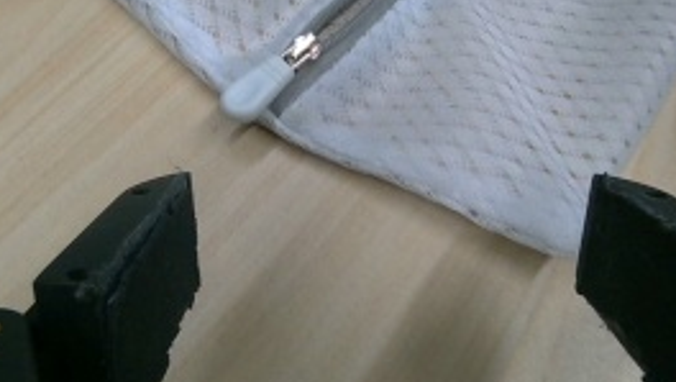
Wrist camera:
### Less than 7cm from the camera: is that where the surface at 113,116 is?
No

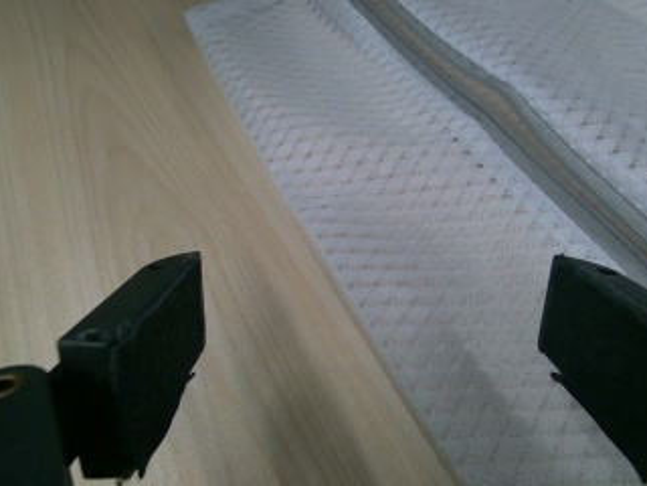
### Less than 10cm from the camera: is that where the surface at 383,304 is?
No

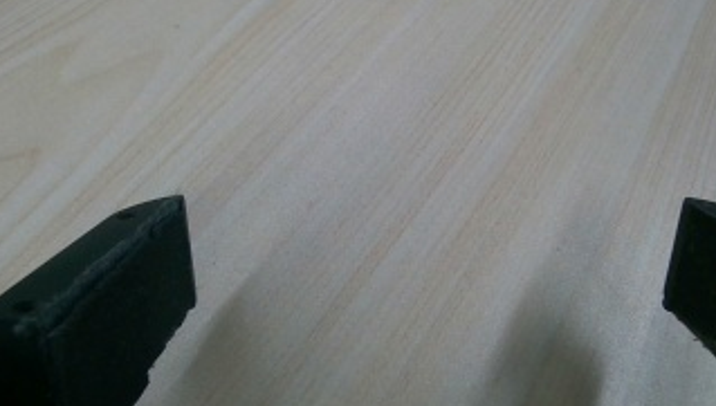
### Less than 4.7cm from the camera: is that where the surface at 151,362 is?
No

